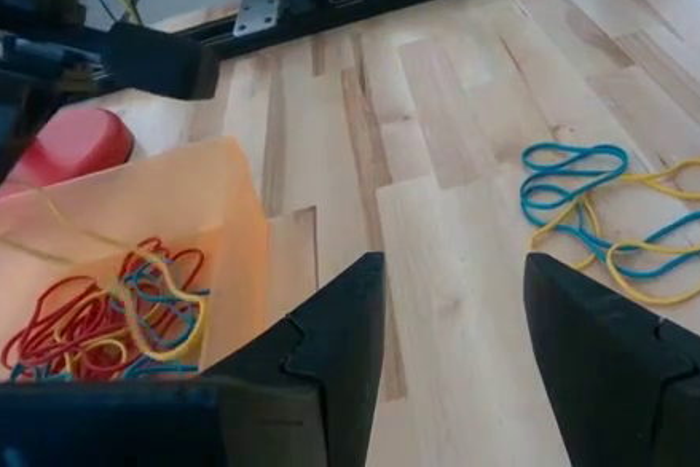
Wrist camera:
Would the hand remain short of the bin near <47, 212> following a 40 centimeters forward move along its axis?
no
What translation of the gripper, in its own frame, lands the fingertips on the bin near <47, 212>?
Go 10.2 inches to the left, 3.2 inches down and 8.8 inches forward.
